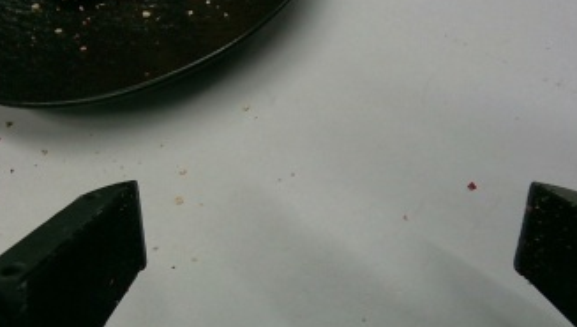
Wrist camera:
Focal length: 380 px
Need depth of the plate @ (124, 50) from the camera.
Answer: 18.7 centimetres
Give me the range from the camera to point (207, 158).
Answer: 15.7 centimetres
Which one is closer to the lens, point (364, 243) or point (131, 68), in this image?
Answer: point (364, 243)
